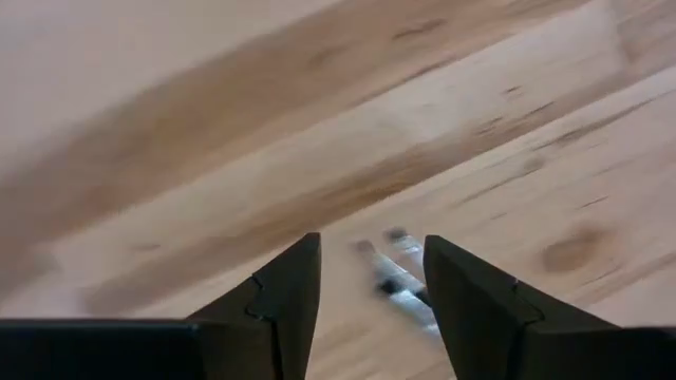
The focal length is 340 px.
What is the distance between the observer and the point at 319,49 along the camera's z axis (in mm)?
153

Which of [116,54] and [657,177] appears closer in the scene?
[116,54]

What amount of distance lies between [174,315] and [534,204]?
0.605 ft

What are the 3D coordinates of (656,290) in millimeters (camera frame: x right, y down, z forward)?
(173, 53, 185)

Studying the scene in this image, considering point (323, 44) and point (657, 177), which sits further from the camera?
point (657, 177)

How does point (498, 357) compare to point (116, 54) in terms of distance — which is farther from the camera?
point (116, 54)

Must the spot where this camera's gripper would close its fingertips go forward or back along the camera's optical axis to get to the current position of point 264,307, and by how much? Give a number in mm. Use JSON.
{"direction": "back", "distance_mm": 48}

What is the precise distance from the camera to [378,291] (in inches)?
6.67

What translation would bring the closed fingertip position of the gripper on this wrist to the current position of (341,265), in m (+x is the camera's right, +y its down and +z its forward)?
(-0.009, 0.016, 0.056)

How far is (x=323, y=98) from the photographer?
15.6cm

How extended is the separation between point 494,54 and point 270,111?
0.11 meters

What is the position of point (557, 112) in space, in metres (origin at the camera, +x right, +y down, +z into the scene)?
(0.107, -0.040, 0.168)

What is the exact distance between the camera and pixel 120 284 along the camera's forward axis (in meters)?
0.16

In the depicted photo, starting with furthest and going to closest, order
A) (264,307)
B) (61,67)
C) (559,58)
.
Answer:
(559,58) > (61,67) > (264,307)

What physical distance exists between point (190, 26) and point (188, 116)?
38 mm

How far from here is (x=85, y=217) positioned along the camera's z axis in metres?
0.15

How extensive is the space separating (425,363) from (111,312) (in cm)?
15.5

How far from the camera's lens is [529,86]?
0.17 m

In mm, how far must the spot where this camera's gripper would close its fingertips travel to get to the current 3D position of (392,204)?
59

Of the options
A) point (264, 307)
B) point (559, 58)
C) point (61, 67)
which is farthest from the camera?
point (559, 58)

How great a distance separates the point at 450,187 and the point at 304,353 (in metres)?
0.11

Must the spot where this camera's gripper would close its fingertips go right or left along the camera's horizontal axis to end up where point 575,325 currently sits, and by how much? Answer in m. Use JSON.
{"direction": "right", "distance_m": 0.027}

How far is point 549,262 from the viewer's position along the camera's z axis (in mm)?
177

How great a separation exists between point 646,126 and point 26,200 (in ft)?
0.98

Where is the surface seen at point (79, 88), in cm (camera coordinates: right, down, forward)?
(-11.2, -4.5, 14.5)

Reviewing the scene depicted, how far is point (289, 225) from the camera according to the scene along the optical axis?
0.529 ft

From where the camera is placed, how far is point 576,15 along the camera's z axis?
163 mm
